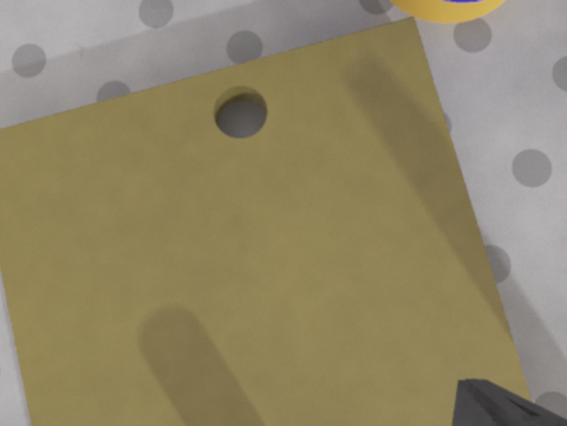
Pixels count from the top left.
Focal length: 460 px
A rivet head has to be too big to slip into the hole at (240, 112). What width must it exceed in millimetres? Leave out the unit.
19
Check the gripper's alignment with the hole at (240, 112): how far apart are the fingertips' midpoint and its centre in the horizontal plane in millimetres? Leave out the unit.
79
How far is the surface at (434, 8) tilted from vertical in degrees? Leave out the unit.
0
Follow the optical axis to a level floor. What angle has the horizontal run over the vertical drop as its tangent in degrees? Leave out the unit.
5
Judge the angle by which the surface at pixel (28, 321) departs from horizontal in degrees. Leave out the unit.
0
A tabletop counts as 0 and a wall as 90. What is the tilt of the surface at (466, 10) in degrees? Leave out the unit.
90
